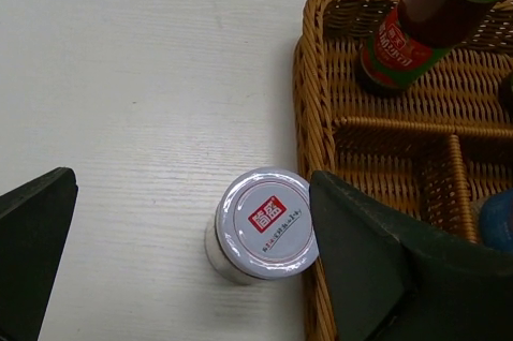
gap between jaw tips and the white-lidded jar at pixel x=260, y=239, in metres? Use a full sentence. Measured at the fingertips, my distance to the white-lidded jar at pixel x=260, y=239 is 0.094 m.
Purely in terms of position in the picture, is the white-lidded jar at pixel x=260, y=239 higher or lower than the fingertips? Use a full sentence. In the picture, the white-lidded jar at pixel x=260, y=239 appears lower than the fingertips.
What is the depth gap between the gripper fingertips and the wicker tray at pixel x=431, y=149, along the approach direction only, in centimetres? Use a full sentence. Ignoring sideways offset, the wicker tray at pixel x=431, y=149 is ahead of the fingertips along the gripper's pointing direction by 11.1 cm.
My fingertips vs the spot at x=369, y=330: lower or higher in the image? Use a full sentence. The fingertips are higher in the image.
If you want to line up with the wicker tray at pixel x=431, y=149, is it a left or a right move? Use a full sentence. Compared with the jaws, the wicker tray at pixel x=431, y=149 is off to the right.
